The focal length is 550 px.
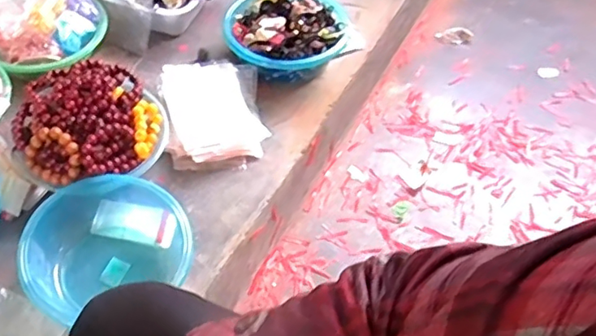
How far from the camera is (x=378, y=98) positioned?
1.333m

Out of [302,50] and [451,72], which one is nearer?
[302,50]

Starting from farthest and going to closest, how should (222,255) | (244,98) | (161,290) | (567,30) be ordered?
(567,30), (244,98), (222,255), (161,290)

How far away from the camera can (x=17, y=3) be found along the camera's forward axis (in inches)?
38.11

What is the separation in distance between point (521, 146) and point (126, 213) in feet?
2.881

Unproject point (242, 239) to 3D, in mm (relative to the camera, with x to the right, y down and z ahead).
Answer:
(-88, 110, 817)

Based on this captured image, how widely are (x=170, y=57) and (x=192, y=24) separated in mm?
91

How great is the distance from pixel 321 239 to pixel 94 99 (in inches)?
19.47

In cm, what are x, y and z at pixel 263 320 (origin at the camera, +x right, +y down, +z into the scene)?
(-2.6, 10.8, 37.9)

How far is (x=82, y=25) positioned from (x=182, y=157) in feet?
1.089

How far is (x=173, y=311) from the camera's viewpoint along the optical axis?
18.72 inches

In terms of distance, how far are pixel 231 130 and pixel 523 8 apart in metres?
1.036

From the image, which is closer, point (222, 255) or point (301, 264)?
point (222, 255)

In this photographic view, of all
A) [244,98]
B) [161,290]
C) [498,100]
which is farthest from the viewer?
[498,100]

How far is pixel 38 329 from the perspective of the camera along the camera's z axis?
67.4cm

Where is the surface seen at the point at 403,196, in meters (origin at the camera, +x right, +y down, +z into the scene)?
(0.201, 0.062, 1.138)

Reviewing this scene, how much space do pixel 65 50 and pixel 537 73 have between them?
1104 millimetres

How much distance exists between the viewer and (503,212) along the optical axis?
3.782ft

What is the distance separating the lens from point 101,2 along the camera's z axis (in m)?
1.043

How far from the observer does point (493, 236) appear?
3.678ft

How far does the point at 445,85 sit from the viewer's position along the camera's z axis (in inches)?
54.19

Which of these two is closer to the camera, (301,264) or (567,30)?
(301,264)

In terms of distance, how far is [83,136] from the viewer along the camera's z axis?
755 mm
